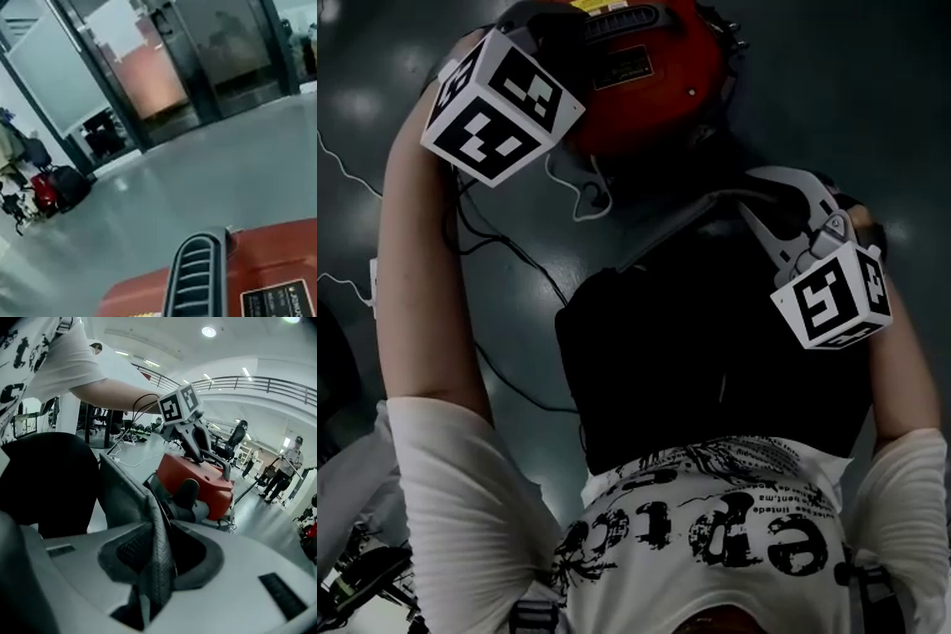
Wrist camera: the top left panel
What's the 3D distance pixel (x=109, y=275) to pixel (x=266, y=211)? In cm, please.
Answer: Close to 78.8 centimetres.
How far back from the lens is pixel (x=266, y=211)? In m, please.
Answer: The camera is 0.817 metres from pixel (x=266, y=211).
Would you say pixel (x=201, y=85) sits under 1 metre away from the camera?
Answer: no
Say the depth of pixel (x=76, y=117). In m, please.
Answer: Maybe 2.804 metres.
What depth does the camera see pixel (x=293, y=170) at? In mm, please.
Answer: Roughly 982 millimetres from the viewpoint.
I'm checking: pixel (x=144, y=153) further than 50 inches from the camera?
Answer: yes
